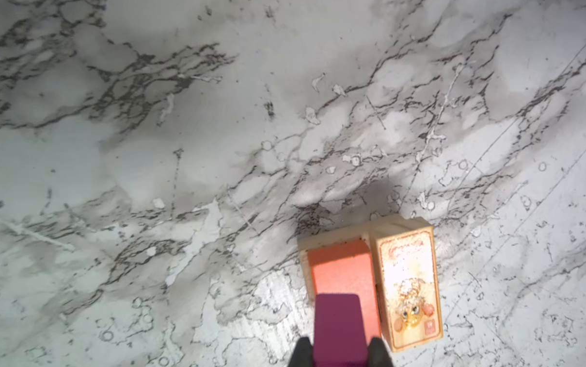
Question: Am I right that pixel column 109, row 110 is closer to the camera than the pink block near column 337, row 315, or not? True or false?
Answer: false

